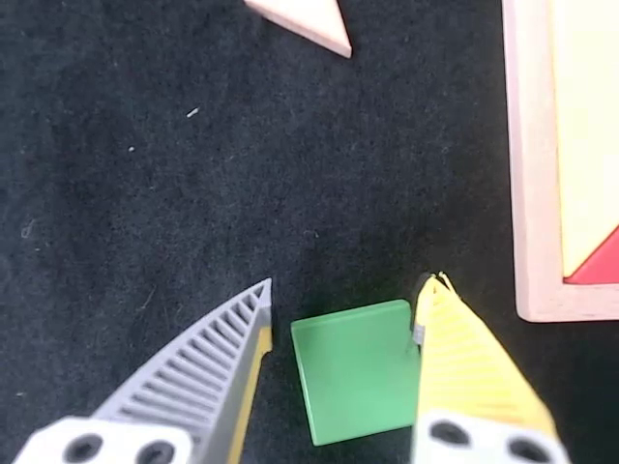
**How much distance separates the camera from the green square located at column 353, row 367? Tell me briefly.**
Measured from the camera, the green square located at column 353, row 367 is 12.5 centimetres away.

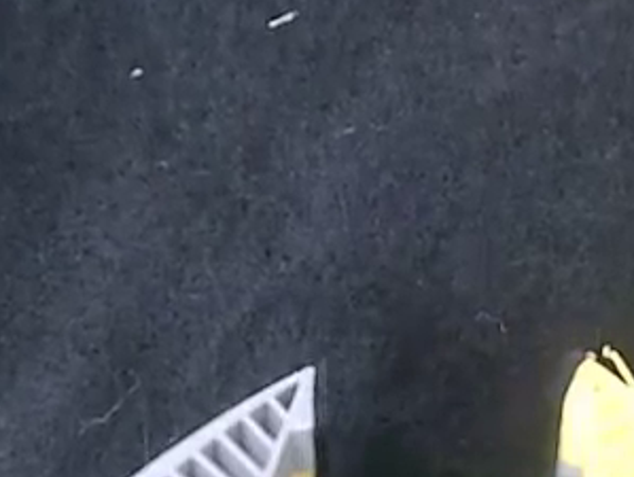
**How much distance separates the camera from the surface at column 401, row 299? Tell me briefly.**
Measured from the camera, the surface at column 401, row 299 is 13.5 centimetres away.

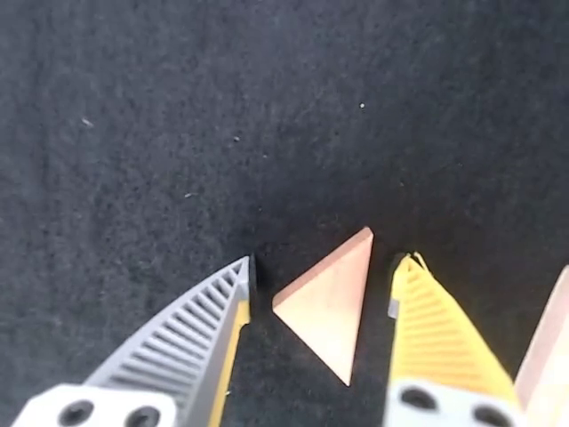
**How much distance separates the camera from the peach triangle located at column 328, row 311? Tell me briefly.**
Measured from the camera, the peach triangle located at column 328, row 311 is 11.3 centimetres away.

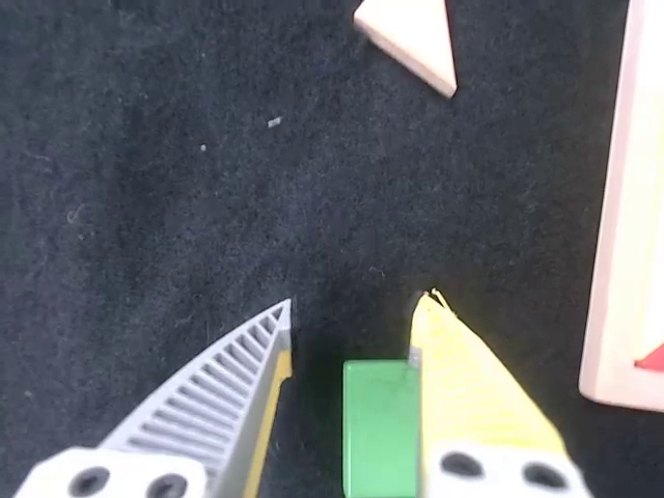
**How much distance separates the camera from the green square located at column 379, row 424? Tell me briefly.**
Measured from the camera, the green square located at column 379, row 424 is 12.5 centimetres away.

